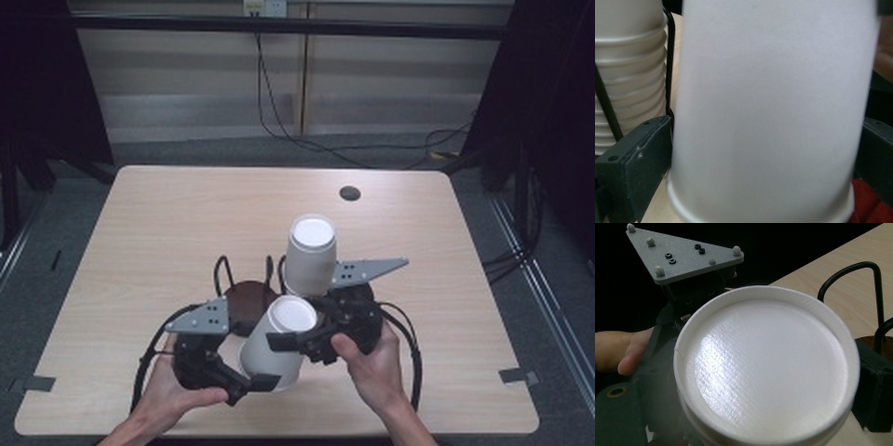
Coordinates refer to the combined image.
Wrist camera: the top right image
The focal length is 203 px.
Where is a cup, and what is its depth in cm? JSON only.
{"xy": [769, 112], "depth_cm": 5.1}
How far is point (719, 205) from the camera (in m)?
0.062
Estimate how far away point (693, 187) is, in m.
0.065
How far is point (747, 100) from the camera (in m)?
0.052
